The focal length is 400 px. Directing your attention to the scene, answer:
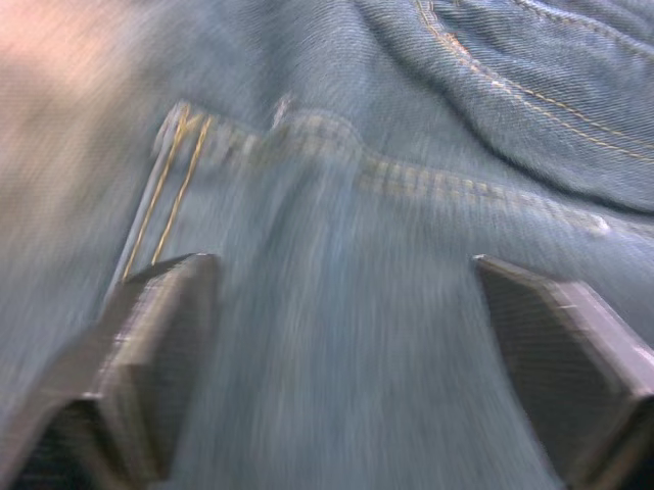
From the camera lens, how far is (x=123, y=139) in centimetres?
10.9

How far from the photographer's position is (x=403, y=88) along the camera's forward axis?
0.450 feet

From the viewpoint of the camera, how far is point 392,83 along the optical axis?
13.7cm

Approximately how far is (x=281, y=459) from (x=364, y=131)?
0.096m

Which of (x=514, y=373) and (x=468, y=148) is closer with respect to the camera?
(x=514, y=373)

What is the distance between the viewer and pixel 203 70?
4.78 inches

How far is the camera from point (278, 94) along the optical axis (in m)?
0.128

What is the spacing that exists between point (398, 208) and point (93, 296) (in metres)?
0.086

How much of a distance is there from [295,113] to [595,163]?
4.12 inches

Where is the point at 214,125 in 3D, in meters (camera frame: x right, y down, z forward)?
(-0.033, -0.035, 0.118)

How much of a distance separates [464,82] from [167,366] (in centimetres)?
12.3

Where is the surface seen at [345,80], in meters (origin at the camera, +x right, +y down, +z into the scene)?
(0.006, -0.054, 0.131)

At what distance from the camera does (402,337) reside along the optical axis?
109 millimetres

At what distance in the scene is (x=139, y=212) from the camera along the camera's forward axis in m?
0.107

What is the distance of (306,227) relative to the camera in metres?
0.114

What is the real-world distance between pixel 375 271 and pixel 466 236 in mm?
30

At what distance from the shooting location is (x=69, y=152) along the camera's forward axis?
0.337ft

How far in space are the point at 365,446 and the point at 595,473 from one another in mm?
49

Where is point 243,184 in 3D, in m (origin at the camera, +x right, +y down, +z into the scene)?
(-0.024, -0.017, 0.114)

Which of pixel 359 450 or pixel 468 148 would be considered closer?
pixel 359 450
